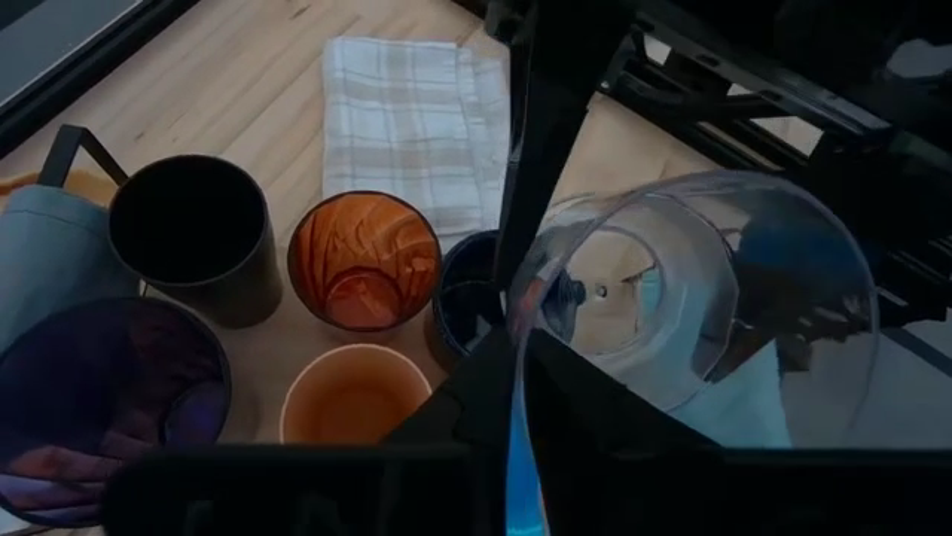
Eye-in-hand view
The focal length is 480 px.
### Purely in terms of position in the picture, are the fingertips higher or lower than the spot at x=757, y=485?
higher

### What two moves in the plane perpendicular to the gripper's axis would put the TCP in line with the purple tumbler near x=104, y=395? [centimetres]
21.1 centimetres left / 9.3 centimetres down

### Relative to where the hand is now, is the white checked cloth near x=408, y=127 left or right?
left

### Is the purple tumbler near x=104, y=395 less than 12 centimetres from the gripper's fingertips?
no

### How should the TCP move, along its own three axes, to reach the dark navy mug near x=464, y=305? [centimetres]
2.1 centimetres left / 8.5 centimetres down / 22.0 centimetres forward

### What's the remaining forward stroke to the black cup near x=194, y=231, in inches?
7.5 inches

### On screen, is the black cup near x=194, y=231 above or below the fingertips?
above

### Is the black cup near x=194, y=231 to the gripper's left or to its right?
left

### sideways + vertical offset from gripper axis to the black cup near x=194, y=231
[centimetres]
18.7 centimetres left / 2.2 centimetres down

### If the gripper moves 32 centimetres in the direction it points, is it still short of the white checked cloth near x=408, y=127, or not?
yes

